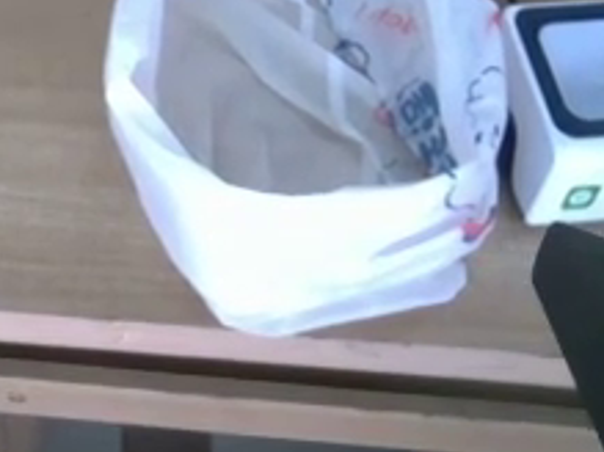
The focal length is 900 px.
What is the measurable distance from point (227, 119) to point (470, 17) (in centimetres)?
13.6

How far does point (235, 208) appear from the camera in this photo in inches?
14.80

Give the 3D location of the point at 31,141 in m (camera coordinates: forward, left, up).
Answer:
(0.511, 0.153, 0.048)

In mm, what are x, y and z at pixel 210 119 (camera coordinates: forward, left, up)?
(532, 53, 59)

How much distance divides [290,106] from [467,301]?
0.501 feet

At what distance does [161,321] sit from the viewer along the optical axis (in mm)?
451

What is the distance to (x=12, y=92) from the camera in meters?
0.53

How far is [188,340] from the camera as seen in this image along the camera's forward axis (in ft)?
1.50

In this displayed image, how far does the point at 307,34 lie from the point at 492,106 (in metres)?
0.17

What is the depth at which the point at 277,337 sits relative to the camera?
455mm

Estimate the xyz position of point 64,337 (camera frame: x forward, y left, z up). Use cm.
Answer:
(45.0, 11.9, -5.6)

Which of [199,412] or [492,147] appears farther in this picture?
[199,412]

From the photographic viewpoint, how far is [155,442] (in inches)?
44.80

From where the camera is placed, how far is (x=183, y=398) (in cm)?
53.6

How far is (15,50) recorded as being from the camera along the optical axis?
55.5 cm

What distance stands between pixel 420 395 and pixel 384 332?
0.355 feet

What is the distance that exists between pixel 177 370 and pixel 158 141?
0.20m

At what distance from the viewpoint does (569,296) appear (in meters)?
0.13

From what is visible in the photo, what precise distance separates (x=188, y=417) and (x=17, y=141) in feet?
0.64

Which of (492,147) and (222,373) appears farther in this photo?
(222,373)
